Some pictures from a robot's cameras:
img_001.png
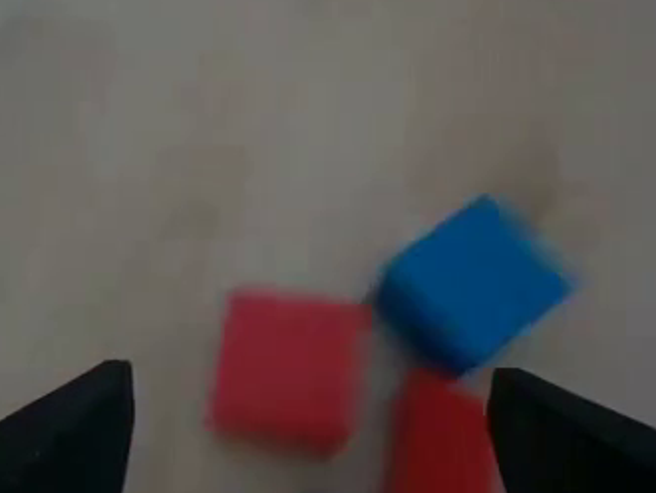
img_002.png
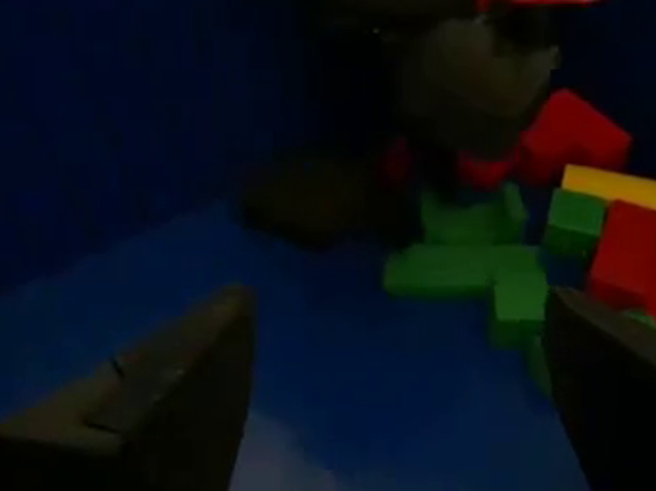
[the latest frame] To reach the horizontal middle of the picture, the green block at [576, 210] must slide left.
